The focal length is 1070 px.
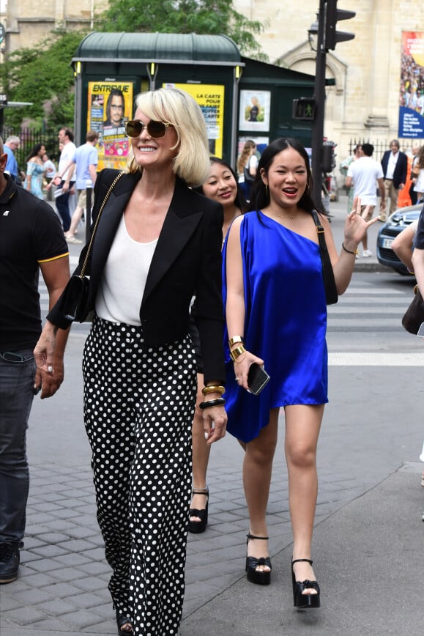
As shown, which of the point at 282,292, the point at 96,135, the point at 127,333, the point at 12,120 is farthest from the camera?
the point at 12,120

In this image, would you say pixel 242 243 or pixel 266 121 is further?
pixel 266 121

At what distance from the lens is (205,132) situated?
360 cm

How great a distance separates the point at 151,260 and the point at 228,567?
1.69 m

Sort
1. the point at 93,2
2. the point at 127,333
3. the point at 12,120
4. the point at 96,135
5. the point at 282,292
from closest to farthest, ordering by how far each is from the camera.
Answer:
the point at 127,333 → the point at 282,292 → the point at 96,135 → the point at 12,120 → the point at 93,2

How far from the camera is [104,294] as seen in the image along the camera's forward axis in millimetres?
3565

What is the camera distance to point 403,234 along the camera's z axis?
18.1ft

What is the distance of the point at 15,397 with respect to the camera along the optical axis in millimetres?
4348

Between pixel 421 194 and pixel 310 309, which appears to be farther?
pixel 421 194

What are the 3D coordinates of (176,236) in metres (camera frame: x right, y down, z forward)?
(-0.11, -0.26, 3.46)

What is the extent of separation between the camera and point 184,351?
3.48 metres

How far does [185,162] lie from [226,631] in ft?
5.52

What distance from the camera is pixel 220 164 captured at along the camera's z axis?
5.26 metres

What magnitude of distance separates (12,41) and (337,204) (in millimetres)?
28399

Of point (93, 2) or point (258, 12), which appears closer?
point (258, 12)

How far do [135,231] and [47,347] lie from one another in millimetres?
521

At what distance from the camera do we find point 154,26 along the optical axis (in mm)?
30516

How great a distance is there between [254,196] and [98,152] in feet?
53.1

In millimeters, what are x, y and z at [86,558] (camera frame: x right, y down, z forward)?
(-541, 1040, 4613)

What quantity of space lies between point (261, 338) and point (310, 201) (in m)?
0.63

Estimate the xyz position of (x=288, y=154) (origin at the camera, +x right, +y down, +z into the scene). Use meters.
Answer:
(0.31, -0.68, 4.41)

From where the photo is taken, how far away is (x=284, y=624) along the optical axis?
3939 mm

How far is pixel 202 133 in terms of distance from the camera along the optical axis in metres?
3.56
